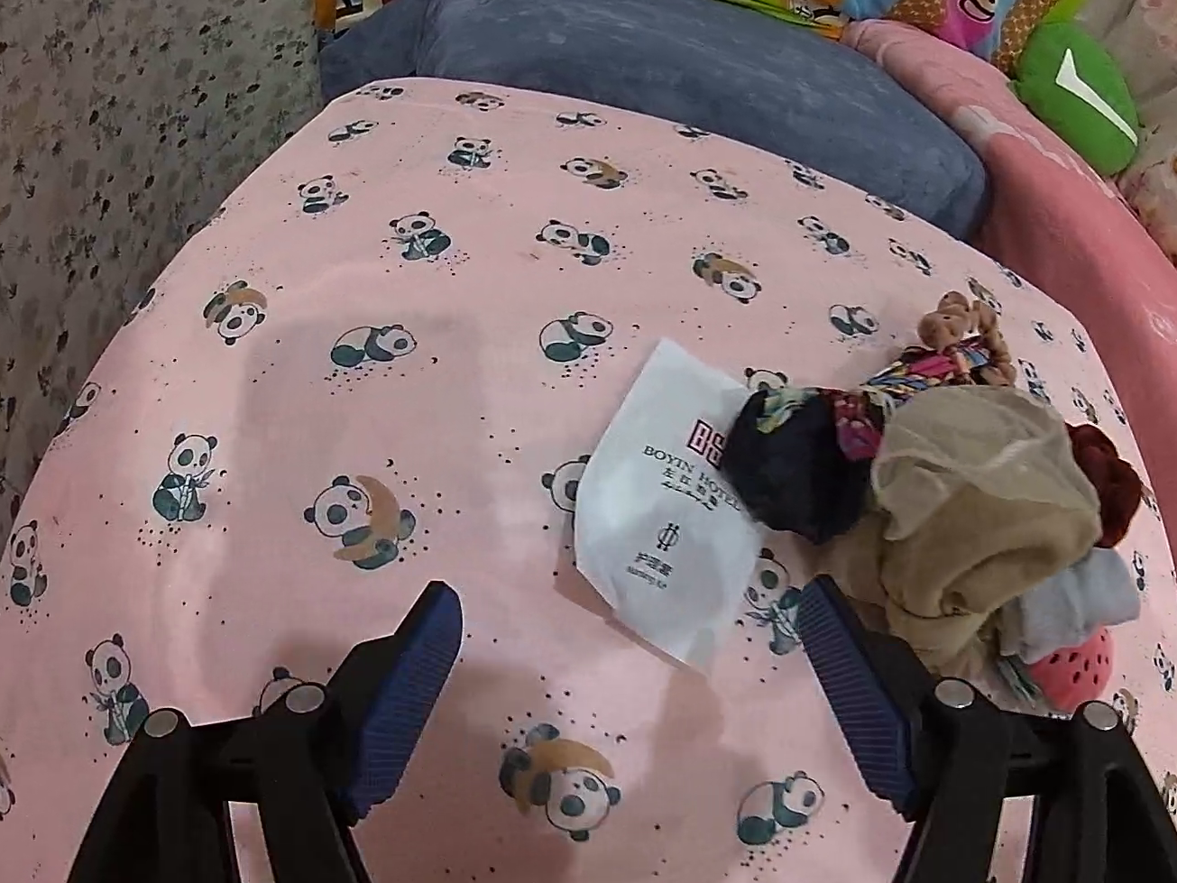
The real-world width of the white plastic bag at (x=667, y=542) is close to 6.6 cm.
Between the pink blanket at (x=1073, y=265) and the pink panda cloth at (x=366, y=388), the one that comes first in depth is the pink panda cloth.
The white plastic bag at (x=667, y=542) is at a depth of 16.8 cm.
